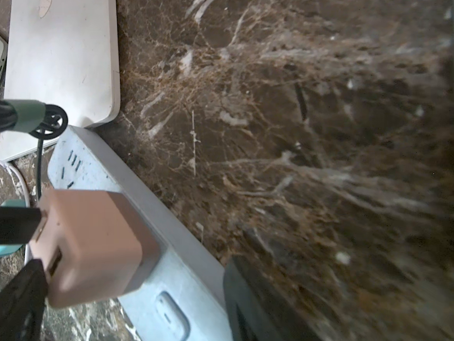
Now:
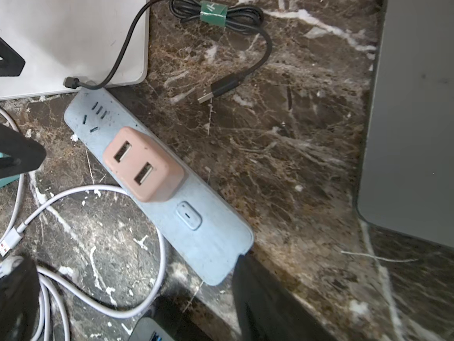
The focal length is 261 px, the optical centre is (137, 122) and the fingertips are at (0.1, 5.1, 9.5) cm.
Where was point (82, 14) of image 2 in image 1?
[59, 56]
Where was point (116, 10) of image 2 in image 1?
[84, 42]
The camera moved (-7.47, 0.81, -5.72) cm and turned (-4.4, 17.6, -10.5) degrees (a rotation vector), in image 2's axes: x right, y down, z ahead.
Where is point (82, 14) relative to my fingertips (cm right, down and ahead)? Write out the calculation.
In image 1: (59, 56)
Lens distortion: small
With the camera's turn undone = (59, 56) rotated by (4.4, -17.6, 10.5) degrees = (-25, -2)
Disparity in x = -25 - 82 = -107 px
Pixels from centre = -25 - 137 = -162 px
Depth = (focal length * move right - pixels from centre * move ahead) / disparity = (261 * (-7.47) - (-162) * (-5.72)) / (-107) = (-1949.67 - 926.64) / (-107) = -2876.31 / (-107) = 26.9 cm
Right of the camera ≈ -5.7 cm
Down from the camera ≈ -10.3 cm
Offset = (right, down, depth) - fingertips = (-5.7, -10.3, 26.9) - (0.1, 5.1, 9.5) = (-5.8, -15.4, 17.4) cm
Between the fingers? no
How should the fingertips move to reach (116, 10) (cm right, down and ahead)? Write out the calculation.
In image 1: (84, 42)
Lens distortion: small
With the camera's turn undone = (84, 42) rotated by (4.4, -17.6, 10.5) degrees = (10, -9)
Disparity in x = 10 - 116 = -106 px
Pixels from centre = 10 - 137 = -127 px
Depth = (focal length * move right - pixels from centre * move ahead) / disparity = (261 * (-7.47) - (-127) * (-5.72)) / (-106) = (-1949.67 - 726.44) / (-106) = -2676.11 / (-106) = 25.2 cm
Right of the camera ≈ -2.0 cm
Down from the camera ≈ -10.1 cm
Offset = (right, down, depth) - fingertips = (-2.0, -10.1, 25.2) - (0.1, 5.1, 9.5) = (-2.1, -15.2, 15.7) cm
Between the fingers? no
